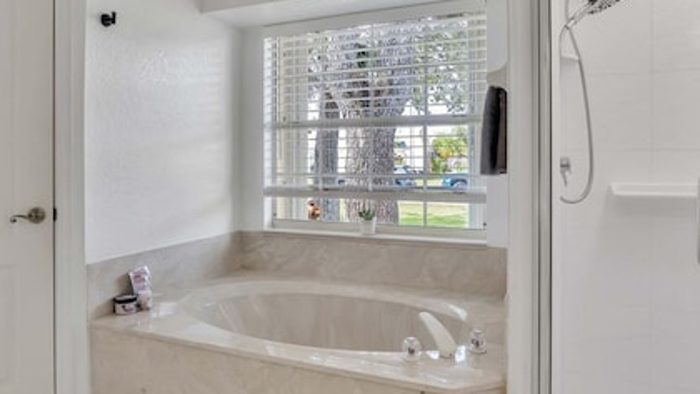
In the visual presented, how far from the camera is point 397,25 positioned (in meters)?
3.06

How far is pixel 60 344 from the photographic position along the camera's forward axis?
92.4 inches

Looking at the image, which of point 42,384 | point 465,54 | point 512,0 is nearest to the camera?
point 512,0

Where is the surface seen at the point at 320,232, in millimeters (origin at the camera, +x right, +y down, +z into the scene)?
(-174, 205, 3283)

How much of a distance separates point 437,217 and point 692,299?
1192 millimetres

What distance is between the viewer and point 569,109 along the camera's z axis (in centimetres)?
234

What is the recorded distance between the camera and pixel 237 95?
3.39 meters

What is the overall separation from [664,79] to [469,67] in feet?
3.02

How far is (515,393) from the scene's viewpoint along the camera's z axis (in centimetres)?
177

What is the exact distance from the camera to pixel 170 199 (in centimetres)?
285

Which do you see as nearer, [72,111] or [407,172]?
[72,111]

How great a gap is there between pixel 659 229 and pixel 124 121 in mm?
2308

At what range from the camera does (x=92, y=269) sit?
7.91 feet

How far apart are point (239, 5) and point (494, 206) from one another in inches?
66.0

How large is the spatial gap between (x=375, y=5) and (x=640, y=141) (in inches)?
57.2

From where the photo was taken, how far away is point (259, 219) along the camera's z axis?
3.39 meters

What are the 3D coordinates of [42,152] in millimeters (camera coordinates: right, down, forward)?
(-1283, -184, 2278)

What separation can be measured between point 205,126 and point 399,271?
132 centimetres

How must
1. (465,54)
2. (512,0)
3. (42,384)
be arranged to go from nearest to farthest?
1. (512,0)
2. (42,384)
3. (465,54)

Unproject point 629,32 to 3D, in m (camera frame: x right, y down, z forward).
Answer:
(1.09, -0.65, 2.28)

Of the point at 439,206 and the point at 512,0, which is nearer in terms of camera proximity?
the point at 512,0

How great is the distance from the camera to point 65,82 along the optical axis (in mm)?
2307

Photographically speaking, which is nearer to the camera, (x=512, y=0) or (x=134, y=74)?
(x=512, y=0)
